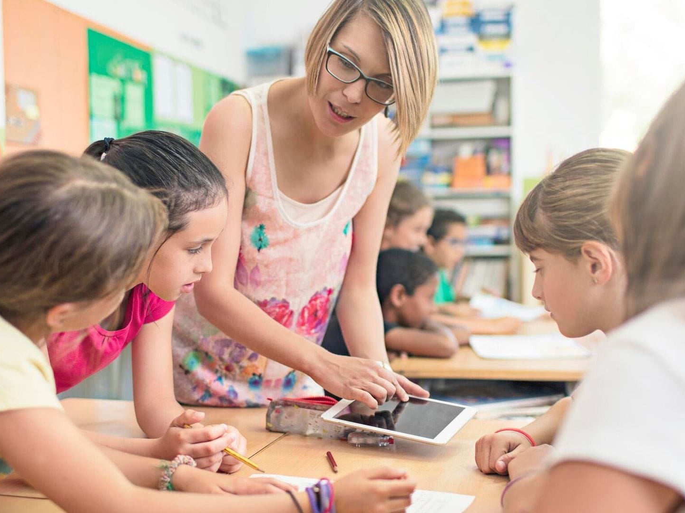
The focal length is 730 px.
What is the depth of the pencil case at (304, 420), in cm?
132.3
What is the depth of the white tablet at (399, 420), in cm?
126.6
